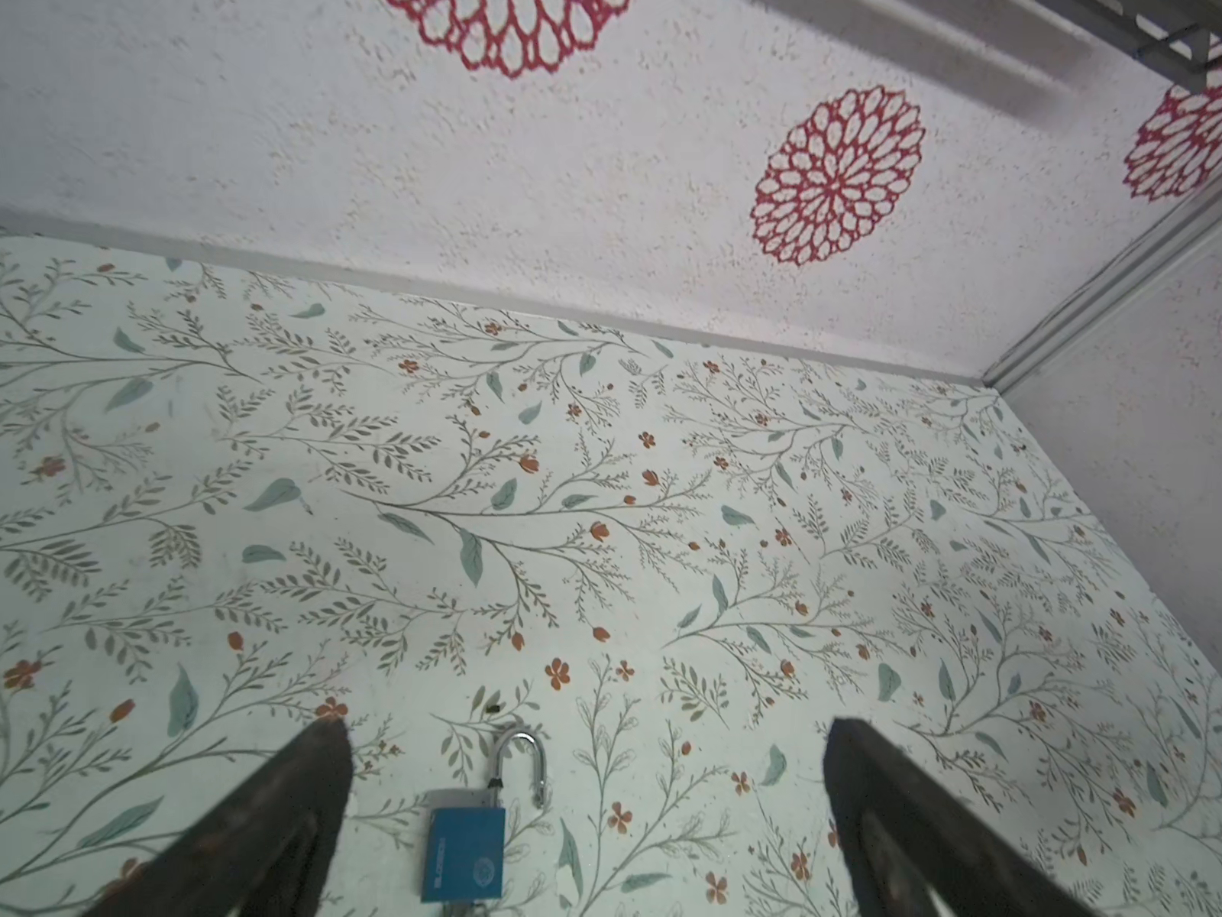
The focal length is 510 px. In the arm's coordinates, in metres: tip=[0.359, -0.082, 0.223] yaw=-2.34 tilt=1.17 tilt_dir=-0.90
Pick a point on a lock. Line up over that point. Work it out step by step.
Lock: at (466, 832)
Going straight down, the gripper lands at: (454, 846)
Gap right in the picture ≈ 0.005 m
Gap up in the picture ≈ 0.005 m
Picture right, in the arm's axes = (cos(yaw), sin(yaw)) = (cos(-2.34), sin(-2.34)) = (-0.696, -0.718)
Picture up, in the arm's axes = (-sin(yaw), cos(yaw)) = (0.718, -0.696)
Move = gap right × picture right + gap up × picture up = 0.005 × (-0.696, -0.718) + 0.005 × (0.718, -0.696) = (0.000, -0.007) m
Goal = tip + move = (0.359, -0.082) + (0.000, -0.007) = (0.359, -0.089) m
Distance to move = √(0.000² + (-0.007)²) = 0.007 m
Lined up already (within 0.02 m)? 0.007 < 0.02, so yes
